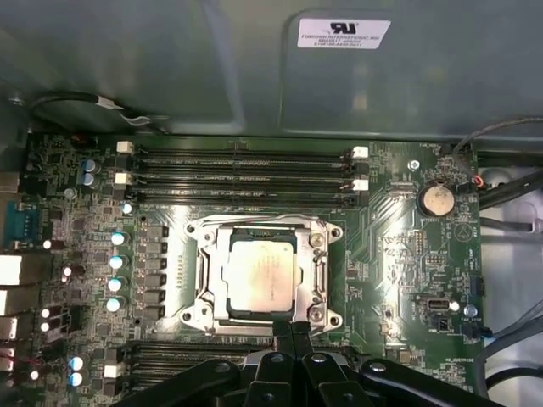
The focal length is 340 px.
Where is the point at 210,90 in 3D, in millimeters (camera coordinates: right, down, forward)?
(-29, -59, 168)

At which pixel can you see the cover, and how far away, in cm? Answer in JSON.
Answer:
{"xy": [318, 269], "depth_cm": 21.1}

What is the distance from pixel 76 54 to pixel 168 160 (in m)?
0.090

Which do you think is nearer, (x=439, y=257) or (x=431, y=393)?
(x=431, y=393)

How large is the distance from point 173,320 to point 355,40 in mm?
186

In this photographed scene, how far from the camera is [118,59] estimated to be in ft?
0.466

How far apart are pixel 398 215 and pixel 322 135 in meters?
0.072

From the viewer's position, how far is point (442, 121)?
19.5cm

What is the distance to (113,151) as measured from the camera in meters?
0.225

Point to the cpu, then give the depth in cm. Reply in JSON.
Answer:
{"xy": [262, 270], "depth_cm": 20.9}

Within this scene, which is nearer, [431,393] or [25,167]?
[431,393]

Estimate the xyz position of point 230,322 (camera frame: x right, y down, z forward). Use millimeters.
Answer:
(-25, 72, 211)

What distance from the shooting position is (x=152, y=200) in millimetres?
220

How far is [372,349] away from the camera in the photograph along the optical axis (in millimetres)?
212

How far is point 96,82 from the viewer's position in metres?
0.164

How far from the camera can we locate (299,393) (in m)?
0.112

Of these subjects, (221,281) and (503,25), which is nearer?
(503,25)

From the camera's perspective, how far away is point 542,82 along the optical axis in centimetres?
14.7

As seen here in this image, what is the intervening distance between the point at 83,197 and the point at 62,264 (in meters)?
0.045
